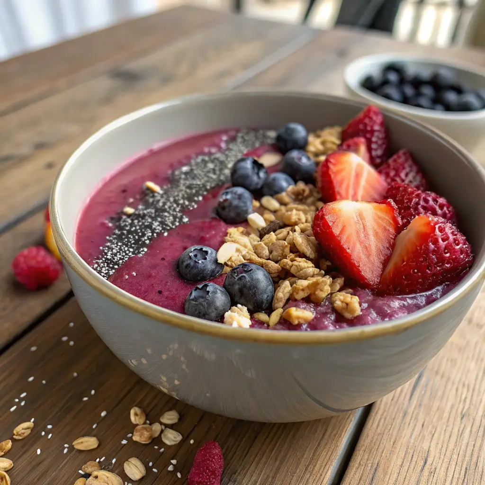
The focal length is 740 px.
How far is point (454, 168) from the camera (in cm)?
28.2
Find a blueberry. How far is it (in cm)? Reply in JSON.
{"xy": [249, 286], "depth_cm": 23.5}
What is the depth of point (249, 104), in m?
0.340
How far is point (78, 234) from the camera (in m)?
0.278
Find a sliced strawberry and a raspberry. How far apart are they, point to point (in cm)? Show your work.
Sliced strawberry: at (426, 256), depth ≈ 24.1 cm
Raspberry: at (36, 267), depth ≈ 28.9 cm
Gap in the image plane ≈ 14.0 cm
Depth gap = 28.9 - 24.1 = 4.8 cm
Distance = sqrt(gap in the image plane^2 + depth gap^2) = sqrt(14.0^2 + 4.8^2) = 14.8 cm
